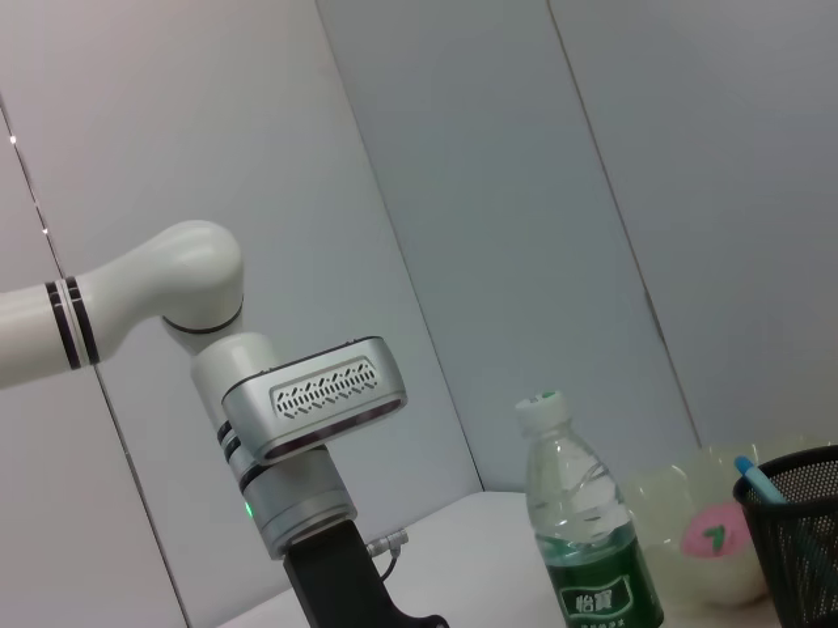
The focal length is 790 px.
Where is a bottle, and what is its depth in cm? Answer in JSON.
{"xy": [585, 543], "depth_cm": 46.7}
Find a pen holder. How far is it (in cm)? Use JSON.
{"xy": [803, 522], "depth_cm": 39.2}
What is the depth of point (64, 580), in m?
0.81
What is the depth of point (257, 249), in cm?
95.9
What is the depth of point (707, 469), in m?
0.67
